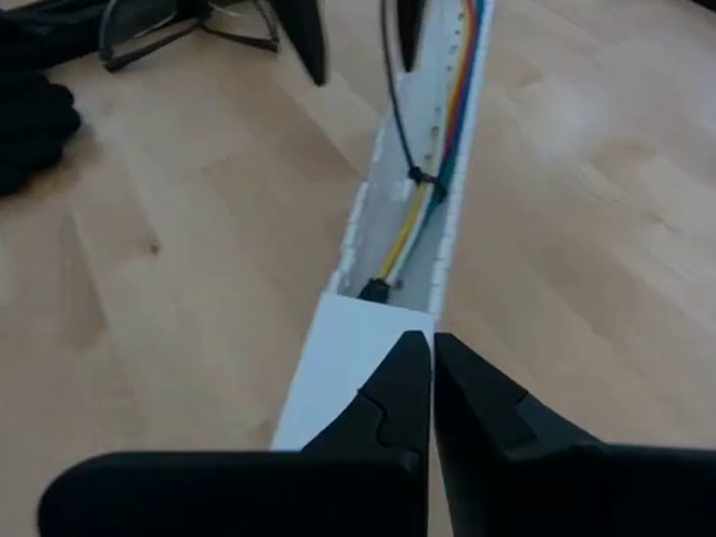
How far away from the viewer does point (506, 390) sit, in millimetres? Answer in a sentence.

The depth of point (506, 390) is 75 millimetres.

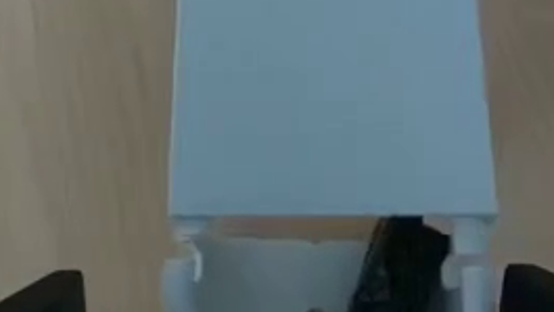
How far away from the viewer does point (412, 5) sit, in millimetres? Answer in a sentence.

The depth of point (412, 5) is 112 millimetres.

